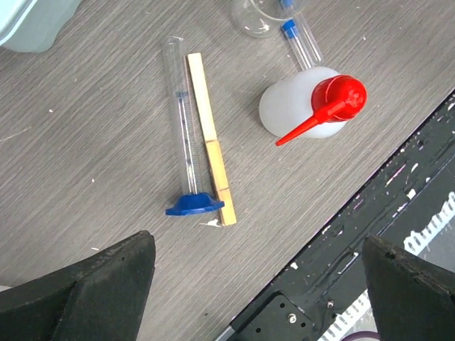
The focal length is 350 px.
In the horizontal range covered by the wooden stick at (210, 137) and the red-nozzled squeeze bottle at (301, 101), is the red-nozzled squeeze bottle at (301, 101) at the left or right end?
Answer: Right
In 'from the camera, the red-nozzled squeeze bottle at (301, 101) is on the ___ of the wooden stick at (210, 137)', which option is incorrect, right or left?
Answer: Left
